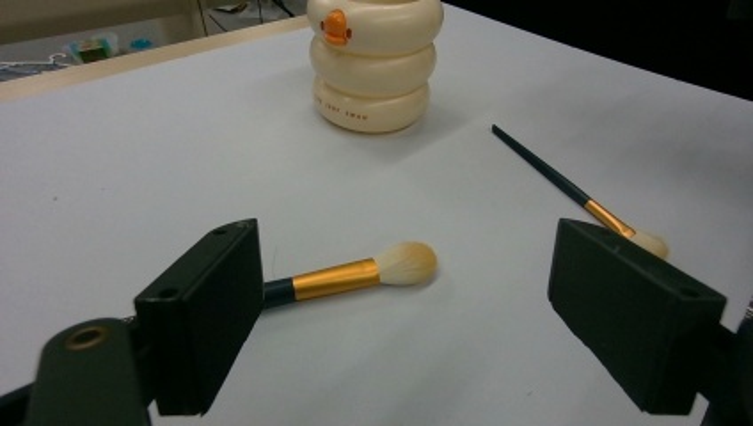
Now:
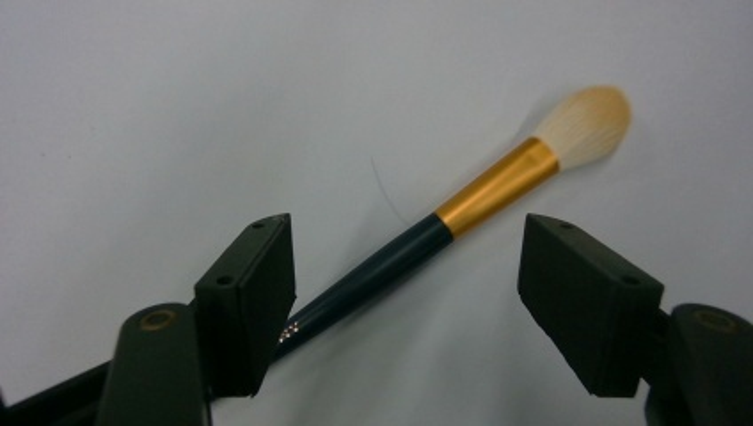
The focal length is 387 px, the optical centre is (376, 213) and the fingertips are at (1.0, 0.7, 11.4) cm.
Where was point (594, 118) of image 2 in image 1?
[406, 254]
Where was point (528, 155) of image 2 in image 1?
[361, 264]
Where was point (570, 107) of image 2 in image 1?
[397, 246]
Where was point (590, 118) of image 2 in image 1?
[404, 253]
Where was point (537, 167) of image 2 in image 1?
[364, 274]
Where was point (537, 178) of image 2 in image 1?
[362, 280]
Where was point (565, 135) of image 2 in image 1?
[386, 260]
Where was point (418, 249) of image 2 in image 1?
[270, 295]
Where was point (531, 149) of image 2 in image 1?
[365, 262]
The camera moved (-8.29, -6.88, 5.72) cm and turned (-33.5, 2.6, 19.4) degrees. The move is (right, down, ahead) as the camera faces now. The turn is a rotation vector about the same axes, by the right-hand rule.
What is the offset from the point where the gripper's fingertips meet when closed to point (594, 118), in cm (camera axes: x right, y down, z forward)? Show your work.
In image 1: (406, 254)
Lens distortion: small
Corrected for the turn = (406, 254) rotated by (33.5, -2.6, -19.4) degrees = (362, 6)
Shift in x = 362 - 594 = -232 px
Pixels from centre = 362 - 376 = -14 px
Depth = (focal length · move right - pixels from centre · move ahead) / shift = (387 · (-8.29) - (-14) · 5.72) / (-232) = (-3208.23 - (-80.08)) / (-232) = -3128.15 / (-232) = 13.5 cm
Right of the camera = (x - centre x) · depth / focal length = (594 - 376) · 13.5 / 387 = 7.6 cm
Down from the camera = (y - centre y) · depth / focal length = (118 - 213) · 13.5 / 387 = -3.3 cm
From the fingertips = (right, down, depth) - fingertips = (7.6, -3.3, 13.5) - (1.0, 0.7, 11.4) = (6.6, -4.0, 2.1) cm
If I closed now, would that point be between the fingertips? no
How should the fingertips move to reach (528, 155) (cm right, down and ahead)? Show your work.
In image 1: (361, 264)
Lens distortion: small
Corrected for the turn = (361, 264) rotated by (33.5, -2.6, -19.4) degrees = (319, 35)
Shift in x = 319 - 528 = -209 px
Pixels from centre = 319 - 376 = -57 px
Depth = (focal length · move right - pixels from centre · move ahead) / shift = (387 · (-8.29) - (-57) · 5.72) / (-209) = (-3208.23 - (-326.04)) / (-209) = -2882.19 / (-209) = 13.8 cm
Right of the camera = (x - centre x) · depth / focal length = (528 - 376) · 13.8 / 387 = 5.4 cm
Down from the camera = (y - centre y) · depth / focal length = (155 - 213) · 13.8 / 387 = -2.1 cm
From the fingertips = (right, down, depth) - fingertips = (5.4, -2.1, 13.8) - (1.0, 0.7, 11.4) = (4.4, -2.8, 2.4) cm
If I closed now, would that point be between the fingertips? no
